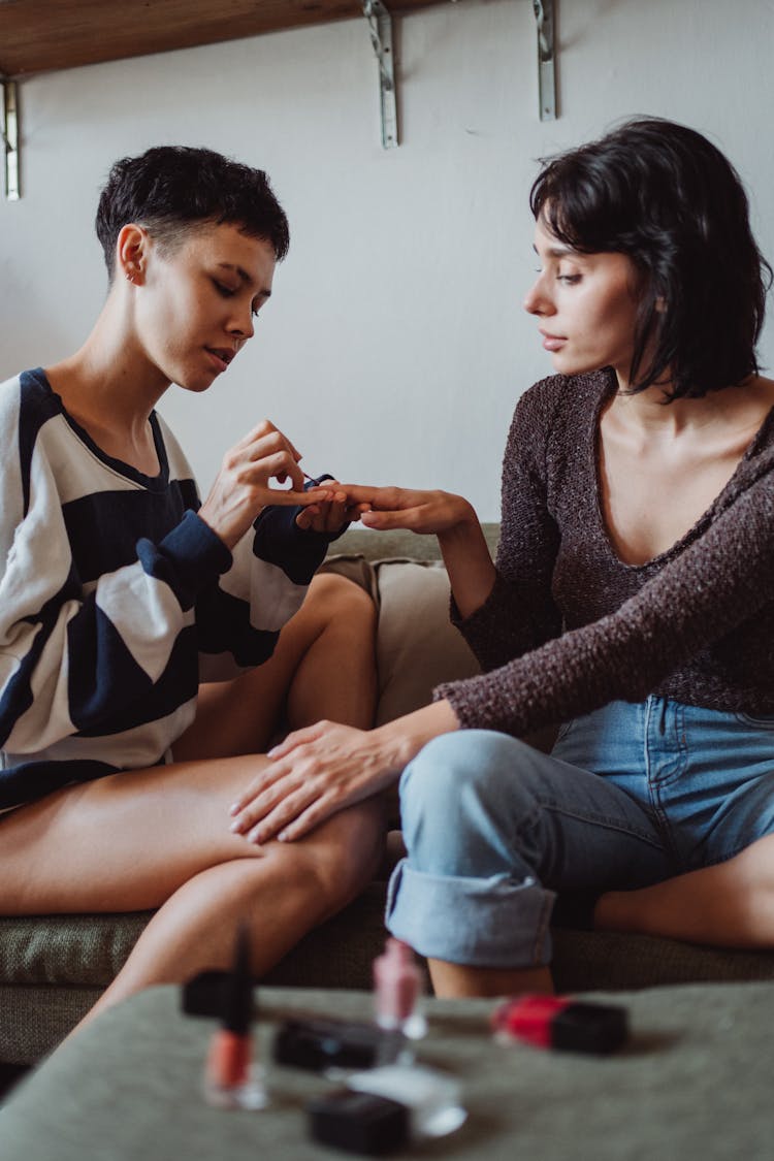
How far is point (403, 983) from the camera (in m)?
0.65
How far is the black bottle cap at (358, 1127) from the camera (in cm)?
52.0
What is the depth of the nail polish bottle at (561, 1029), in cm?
62.9
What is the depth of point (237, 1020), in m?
0.57
